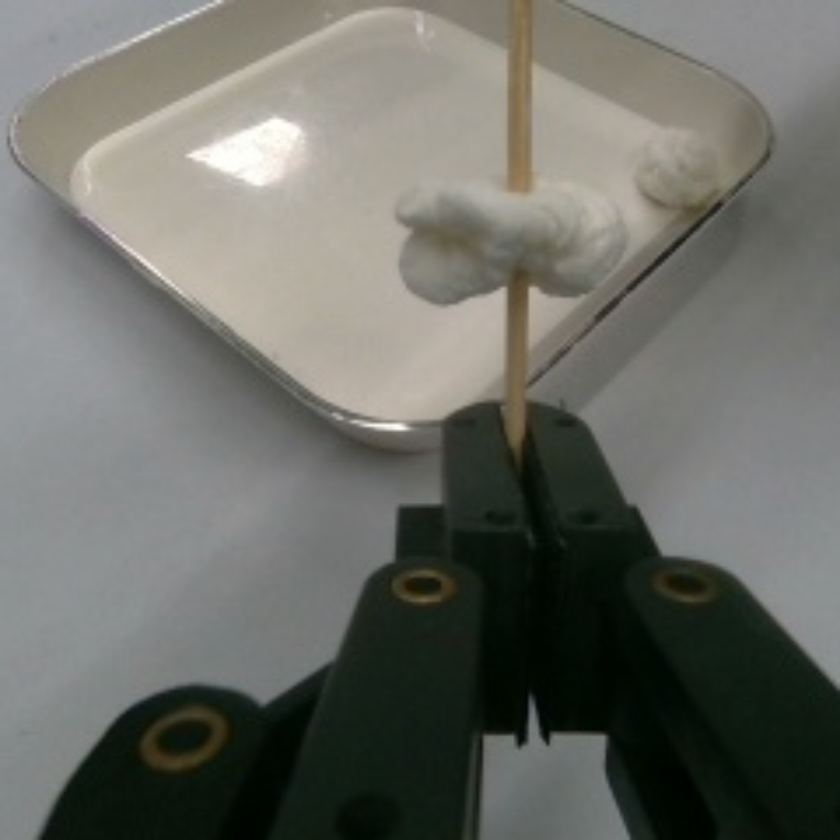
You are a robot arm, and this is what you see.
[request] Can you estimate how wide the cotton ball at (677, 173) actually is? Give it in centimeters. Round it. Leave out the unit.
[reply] 2
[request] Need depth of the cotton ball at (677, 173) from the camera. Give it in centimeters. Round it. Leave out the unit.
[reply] 19
